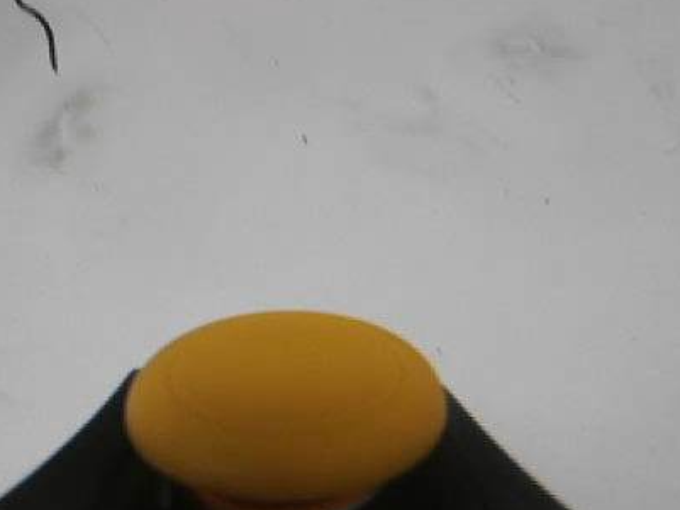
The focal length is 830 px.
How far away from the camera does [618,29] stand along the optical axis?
0.319 metres

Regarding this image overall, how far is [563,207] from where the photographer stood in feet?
0.966

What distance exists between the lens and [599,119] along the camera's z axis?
0.306 m

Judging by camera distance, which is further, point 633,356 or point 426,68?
point 426,68

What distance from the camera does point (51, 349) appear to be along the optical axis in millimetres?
264

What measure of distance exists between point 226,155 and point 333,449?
21.1cm

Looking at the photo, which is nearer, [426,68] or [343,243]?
[343,243]

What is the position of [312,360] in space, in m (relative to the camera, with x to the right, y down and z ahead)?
(-0.003, 0.013, 0.103)

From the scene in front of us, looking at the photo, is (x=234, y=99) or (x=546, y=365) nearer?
(x=546, y=365)

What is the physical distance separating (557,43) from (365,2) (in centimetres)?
7.3

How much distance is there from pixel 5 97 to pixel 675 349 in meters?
0.244

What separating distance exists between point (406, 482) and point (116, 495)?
0.033 metres

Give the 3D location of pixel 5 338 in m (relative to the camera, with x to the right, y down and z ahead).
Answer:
(-0.108, 0.027, 0.264)

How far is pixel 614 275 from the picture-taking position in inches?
11.33

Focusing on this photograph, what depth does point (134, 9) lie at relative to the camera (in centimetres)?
30.5

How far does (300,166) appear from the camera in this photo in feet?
0.956

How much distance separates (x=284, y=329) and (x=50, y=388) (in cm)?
17.6

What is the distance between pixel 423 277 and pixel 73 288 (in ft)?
0.382

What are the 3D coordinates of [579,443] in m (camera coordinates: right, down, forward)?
(0.075, 0.059, 0.268)

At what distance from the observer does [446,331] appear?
277mm

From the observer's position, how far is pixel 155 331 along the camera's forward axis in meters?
0.269
